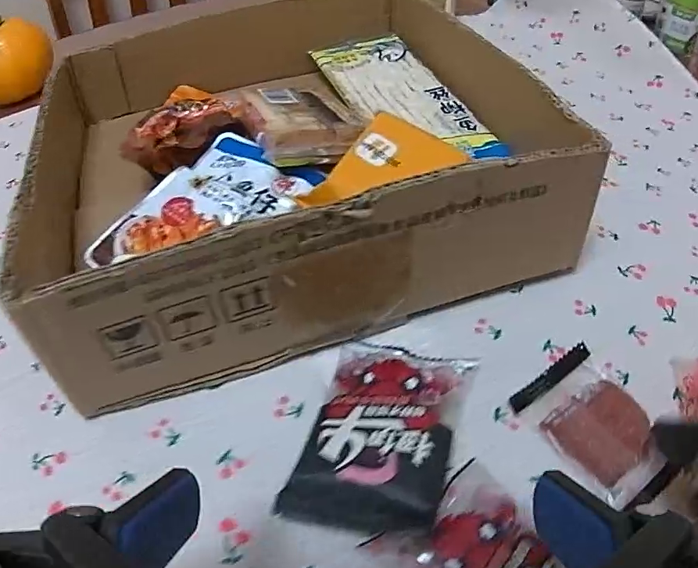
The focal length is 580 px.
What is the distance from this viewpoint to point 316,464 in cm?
19.9

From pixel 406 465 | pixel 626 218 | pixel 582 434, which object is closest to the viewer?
pixel 406 465

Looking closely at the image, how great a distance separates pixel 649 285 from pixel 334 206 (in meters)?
0.182

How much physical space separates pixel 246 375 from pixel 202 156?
134 mm

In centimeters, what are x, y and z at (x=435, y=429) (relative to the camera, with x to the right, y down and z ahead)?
(3.2, 5.3, 20.6)

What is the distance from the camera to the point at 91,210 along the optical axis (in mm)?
307

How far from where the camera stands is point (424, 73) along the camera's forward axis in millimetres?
367

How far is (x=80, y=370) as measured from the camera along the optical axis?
209 millimetres

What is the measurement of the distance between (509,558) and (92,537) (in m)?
0.143

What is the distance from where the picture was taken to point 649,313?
0.874 ft

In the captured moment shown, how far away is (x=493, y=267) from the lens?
258 millimetres

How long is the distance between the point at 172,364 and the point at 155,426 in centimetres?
2.9

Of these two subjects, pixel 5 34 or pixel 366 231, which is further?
pixel 5 34

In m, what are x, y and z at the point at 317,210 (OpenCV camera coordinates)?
(-0.011, -0.025, 0.202)

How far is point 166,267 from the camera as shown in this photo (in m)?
0.191

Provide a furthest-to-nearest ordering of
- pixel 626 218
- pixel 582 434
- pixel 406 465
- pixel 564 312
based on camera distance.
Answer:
pixel 626 218 > pixel 564 312 > pixel 582 434 > pixel 406 465

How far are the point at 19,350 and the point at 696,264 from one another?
36.9 cm

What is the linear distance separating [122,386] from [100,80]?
0.804ft

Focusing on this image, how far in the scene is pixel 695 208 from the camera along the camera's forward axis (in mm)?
326

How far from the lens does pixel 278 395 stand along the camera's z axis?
24.1 centimetres

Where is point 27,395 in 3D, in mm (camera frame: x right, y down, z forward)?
(-153, 49, 242)

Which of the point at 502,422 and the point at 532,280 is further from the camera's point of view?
the point at 532,280

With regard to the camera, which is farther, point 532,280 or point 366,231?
point 532,280
